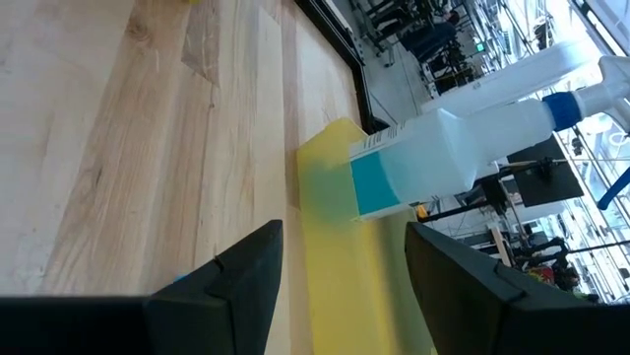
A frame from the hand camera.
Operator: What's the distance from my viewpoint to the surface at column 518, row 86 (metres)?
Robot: 3.998 m.
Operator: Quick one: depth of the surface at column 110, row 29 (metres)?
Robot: 0.218 m.
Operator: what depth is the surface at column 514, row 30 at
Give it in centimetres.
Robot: 420.0 cm.
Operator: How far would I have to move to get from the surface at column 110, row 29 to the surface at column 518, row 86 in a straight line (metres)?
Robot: 4.751 m.
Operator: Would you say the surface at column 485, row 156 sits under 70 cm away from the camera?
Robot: Yes.
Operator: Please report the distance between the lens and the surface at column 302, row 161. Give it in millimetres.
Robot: 358 mm.
